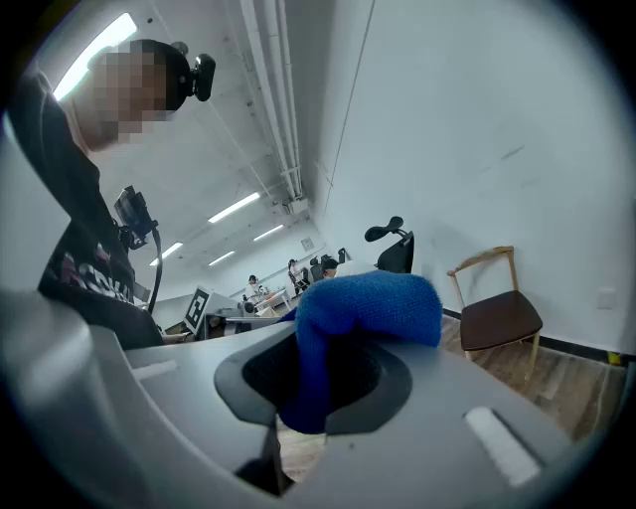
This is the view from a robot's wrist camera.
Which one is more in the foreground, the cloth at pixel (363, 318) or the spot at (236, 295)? It looks like the cloth at pixel (363, 318) is nearer.
